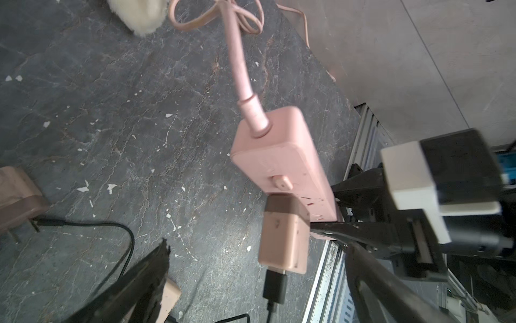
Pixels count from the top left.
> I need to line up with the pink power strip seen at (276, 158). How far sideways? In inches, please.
It comes to 0.4in right.
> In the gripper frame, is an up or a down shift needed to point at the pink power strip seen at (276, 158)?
Move up.
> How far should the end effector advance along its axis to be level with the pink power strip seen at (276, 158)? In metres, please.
It's 0.025m.
